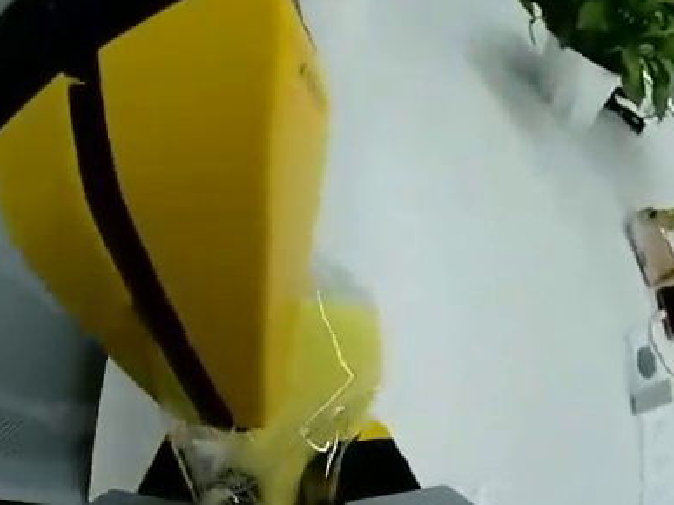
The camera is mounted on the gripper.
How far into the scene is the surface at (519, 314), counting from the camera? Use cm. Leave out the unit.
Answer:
34.5
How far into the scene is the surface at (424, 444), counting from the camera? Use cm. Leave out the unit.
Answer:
27.8
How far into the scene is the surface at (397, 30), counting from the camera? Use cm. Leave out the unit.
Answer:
66.0
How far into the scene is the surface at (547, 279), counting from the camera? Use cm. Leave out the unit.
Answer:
36.7
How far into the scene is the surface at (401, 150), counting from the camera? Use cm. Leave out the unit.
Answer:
45.7
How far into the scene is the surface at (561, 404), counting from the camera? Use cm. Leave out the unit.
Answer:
29.5
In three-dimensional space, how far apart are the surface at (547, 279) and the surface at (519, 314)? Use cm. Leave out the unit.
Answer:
6.3
